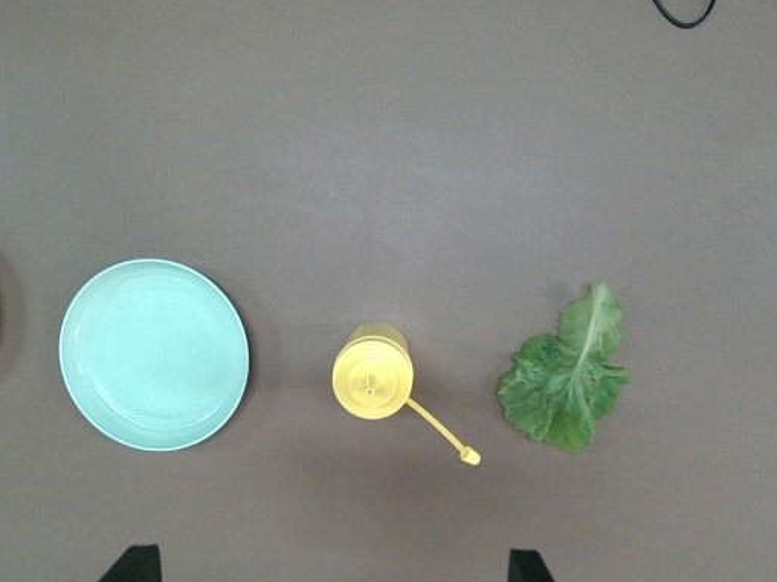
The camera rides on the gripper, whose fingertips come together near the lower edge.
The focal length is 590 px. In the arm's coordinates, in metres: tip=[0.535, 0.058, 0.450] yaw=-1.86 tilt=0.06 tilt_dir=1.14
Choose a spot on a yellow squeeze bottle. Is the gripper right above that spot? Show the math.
Yellow squeeze bottle: pixel (373, 370)
Going straight down, the gripper lands at: (382, 388)
Offset right in the picture ≈ -0.006 m
Offset up in the picture ≈ 0.014 m
Picture right, in the arm's axes = (cos(yaw), sin(yaw)) = (cos(-1.86), sin(-1.86)) = (-0.285, -0.958)
Picture up, in the arm's axes = (-sin(yaw), cos(yaw)) = (0.958, -0.285)
Move = offset right * picture right + offset up * picture up = -0.006 * (-0.285, -0.958) + 0.014 * (0.958, -0.285) = (0.015, 0.002) m
Target = tip + move = (0.535, 0.058) + (0.015, 0.002) = (0.550, 0.060) m
Distance to move = sqrt(0.015^2 + 0.002^2) = 0.015 m
Lined up (within 0.02 m)? 0.015 < 0.02, so yes
